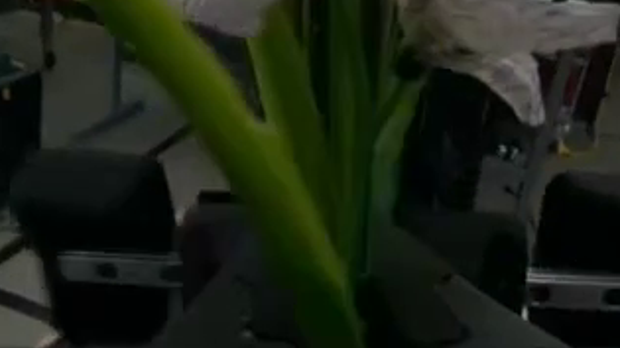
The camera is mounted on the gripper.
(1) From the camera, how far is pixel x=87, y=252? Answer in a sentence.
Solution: The camera is separated from pixel x=87, y=252 by 18 cm.
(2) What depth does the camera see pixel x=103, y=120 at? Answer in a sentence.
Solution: The scene depth at pixel x=103, y=120 is 351 cm.
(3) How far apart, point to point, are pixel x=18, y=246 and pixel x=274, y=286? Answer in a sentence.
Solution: Pixel x=18, y=246 and pixel x=274, y=286 are 254 cm apart.
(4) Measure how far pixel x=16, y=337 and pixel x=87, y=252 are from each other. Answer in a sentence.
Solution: Pixel x=16, y=337 and pixel x=87, y=252 are 200 cm apart.
